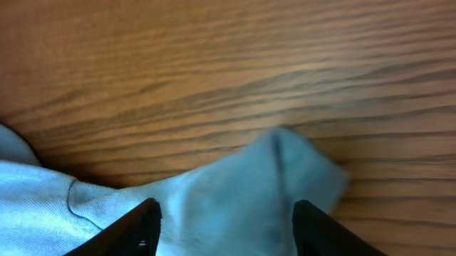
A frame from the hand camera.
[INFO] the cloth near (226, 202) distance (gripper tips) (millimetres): 32
